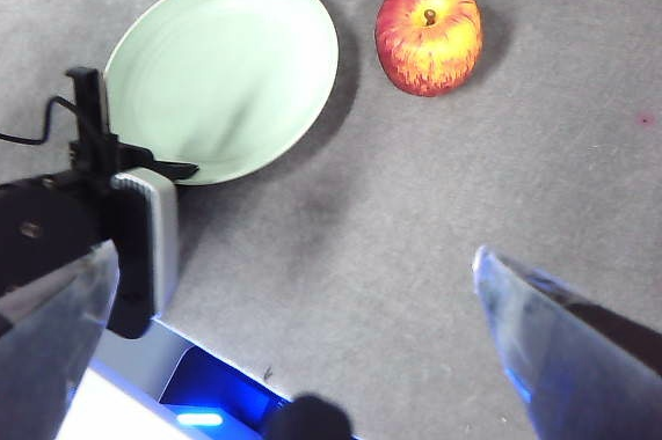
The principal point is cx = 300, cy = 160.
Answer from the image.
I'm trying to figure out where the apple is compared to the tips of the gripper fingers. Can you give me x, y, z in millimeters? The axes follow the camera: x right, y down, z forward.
(83, -115, 204)
